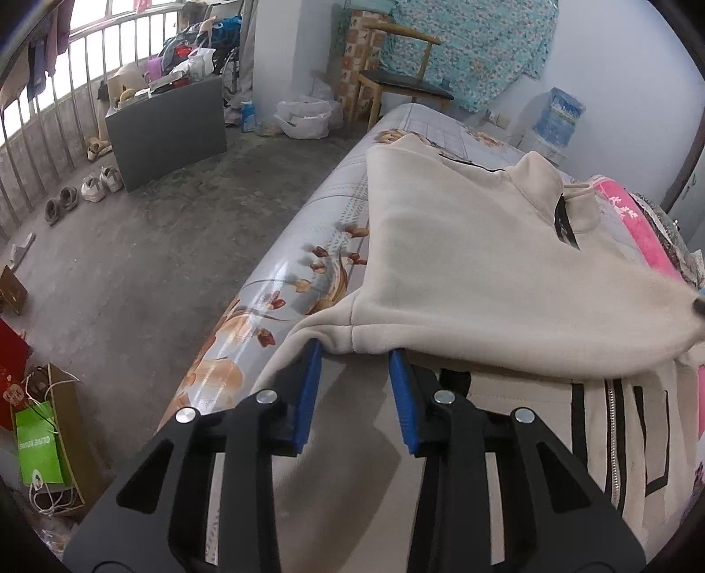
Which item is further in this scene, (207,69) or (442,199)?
(207,69)

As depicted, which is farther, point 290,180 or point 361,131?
point 361,131

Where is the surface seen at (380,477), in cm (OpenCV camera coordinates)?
(1.1, 8.4, 9.3)

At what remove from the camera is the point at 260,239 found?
0.825 m

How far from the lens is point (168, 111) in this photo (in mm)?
766

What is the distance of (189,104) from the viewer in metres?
0.814

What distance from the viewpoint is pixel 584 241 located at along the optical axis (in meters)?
0.257

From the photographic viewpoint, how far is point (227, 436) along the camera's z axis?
0.190 feet

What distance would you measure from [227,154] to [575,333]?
1.429m

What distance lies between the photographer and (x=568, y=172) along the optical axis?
136.8 cm

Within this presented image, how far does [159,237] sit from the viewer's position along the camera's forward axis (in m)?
0.764

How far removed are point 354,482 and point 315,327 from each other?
0.072 m

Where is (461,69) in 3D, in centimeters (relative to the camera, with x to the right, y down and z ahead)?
(70.8, -139.7, 127.7)

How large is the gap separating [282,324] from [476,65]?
1.985 metres

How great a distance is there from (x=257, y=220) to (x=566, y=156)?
1943mm

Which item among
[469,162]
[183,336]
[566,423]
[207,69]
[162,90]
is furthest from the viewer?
[207,69]

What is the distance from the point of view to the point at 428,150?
0.245 meters
